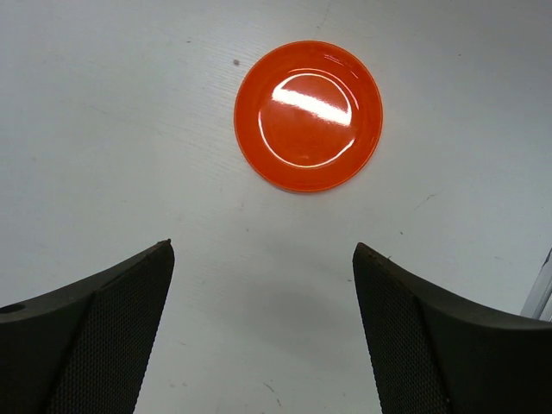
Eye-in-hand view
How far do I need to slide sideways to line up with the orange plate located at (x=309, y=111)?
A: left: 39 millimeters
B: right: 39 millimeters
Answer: B
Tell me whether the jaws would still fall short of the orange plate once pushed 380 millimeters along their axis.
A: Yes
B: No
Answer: B
